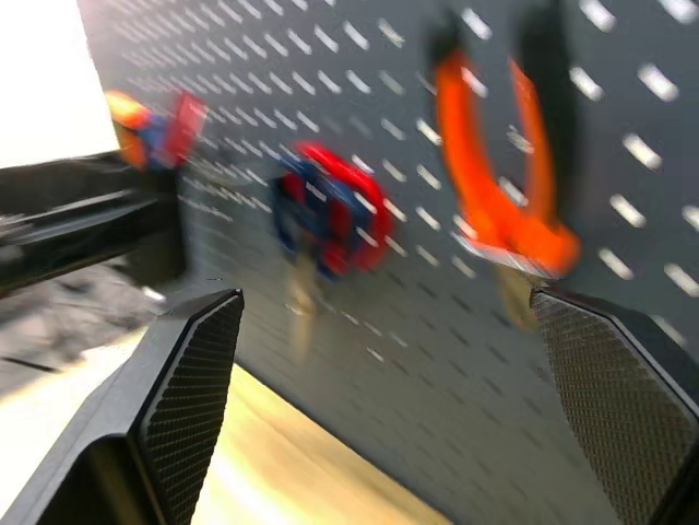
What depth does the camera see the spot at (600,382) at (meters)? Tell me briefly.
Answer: The range from the camera to the spot at (600,382) is 0.077 m.
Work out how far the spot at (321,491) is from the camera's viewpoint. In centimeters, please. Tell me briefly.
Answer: The spot at (321,491) has a depth from the camera of 34.1 cm.
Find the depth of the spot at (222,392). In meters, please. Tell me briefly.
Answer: In this image, the depth of the spot at (222,392) is roughly 0.088 m.
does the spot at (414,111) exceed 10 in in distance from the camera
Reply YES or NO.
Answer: NO
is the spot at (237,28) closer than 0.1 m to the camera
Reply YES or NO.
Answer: NO
